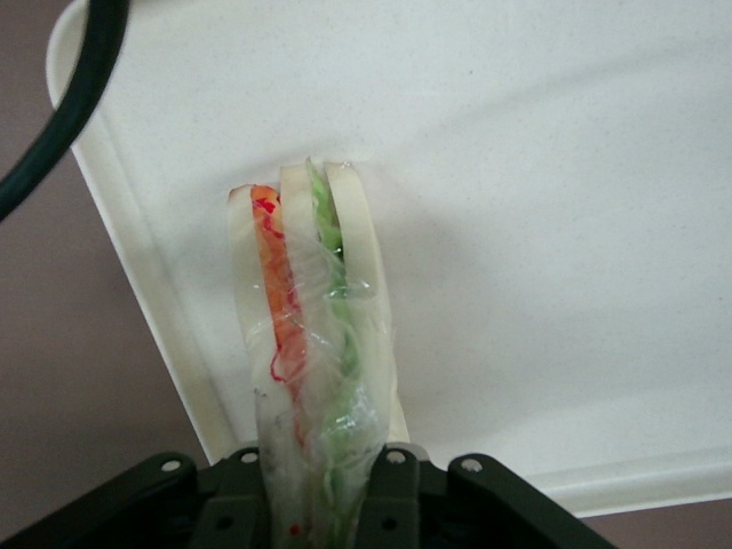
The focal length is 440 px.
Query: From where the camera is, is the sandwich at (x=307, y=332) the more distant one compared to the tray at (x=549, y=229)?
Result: Nope.
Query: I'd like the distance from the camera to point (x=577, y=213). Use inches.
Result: 7.1 in.
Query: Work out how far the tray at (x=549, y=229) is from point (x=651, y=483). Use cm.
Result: 14.1 cm.
